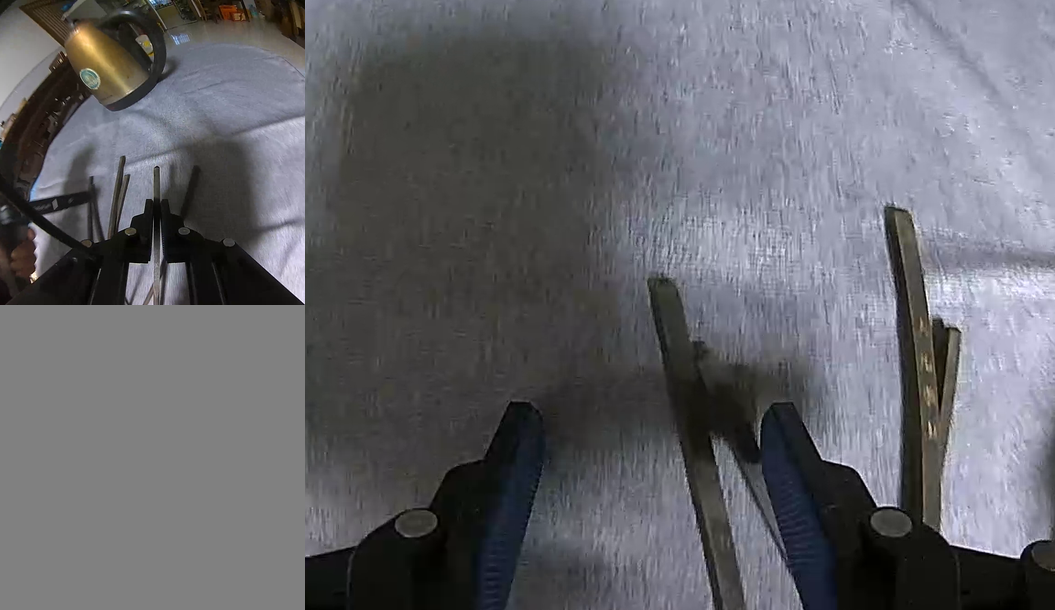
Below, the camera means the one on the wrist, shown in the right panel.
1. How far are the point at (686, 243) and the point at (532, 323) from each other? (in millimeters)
My estimate is 44 millimeters.
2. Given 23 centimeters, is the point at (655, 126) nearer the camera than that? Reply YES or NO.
YES
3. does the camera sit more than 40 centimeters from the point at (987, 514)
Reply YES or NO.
NO
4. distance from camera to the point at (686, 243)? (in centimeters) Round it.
Roughly 14 centimeters from the viewpoint.
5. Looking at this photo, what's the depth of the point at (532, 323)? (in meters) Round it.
Estimated at 0.13 meters.
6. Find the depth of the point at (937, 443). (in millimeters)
That's 149 millimeters.
